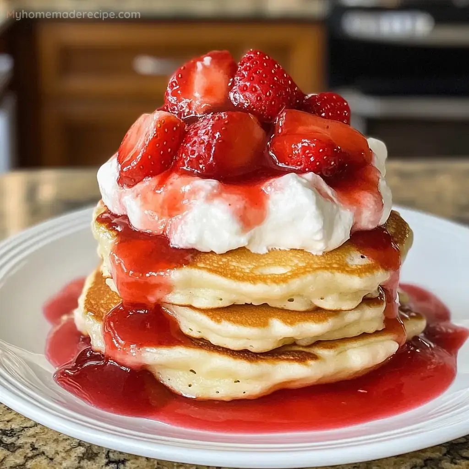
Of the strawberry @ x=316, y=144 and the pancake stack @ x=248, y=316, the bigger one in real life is the pancake stack.
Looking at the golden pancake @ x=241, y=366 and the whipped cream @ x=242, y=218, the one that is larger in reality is the golden pancake.
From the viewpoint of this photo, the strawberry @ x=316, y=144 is 328 millimetres away.
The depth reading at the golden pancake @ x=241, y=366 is 322 millimetres.
